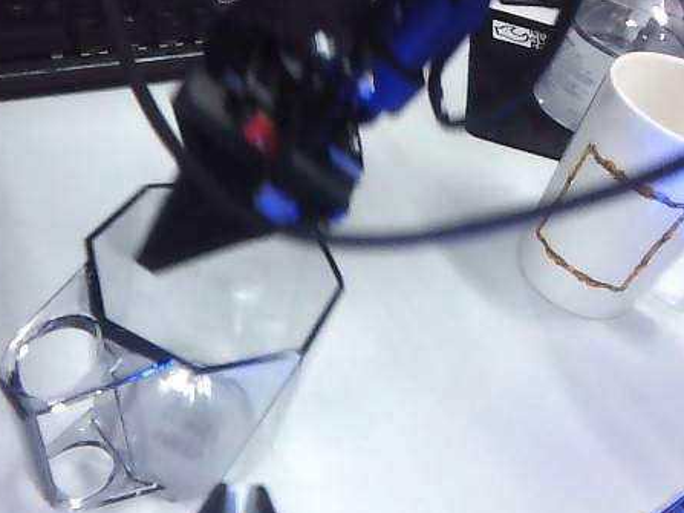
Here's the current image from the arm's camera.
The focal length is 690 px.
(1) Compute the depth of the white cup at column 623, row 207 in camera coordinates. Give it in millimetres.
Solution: The white cup at column 623, row 207 has a depth from the camera of 336 mm.
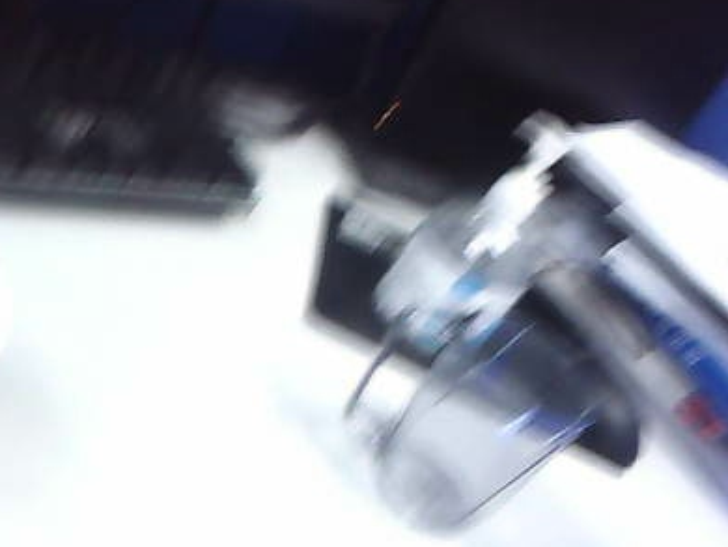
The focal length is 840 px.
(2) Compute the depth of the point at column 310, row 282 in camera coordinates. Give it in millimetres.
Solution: The point at column 310, row 282 has a depth from the camera of 596 mm.
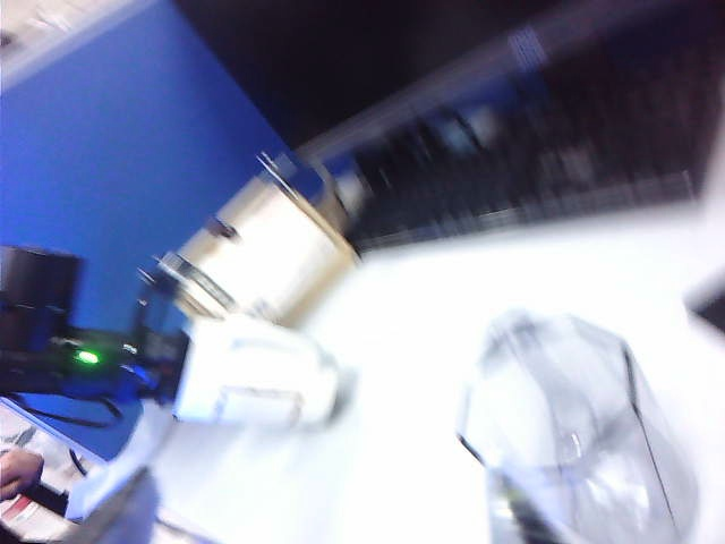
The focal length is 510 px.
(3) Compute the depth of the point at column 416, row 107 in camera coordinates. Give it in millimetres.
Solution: The point at column 416, row 107 has a depth from the camera of 536 mm.
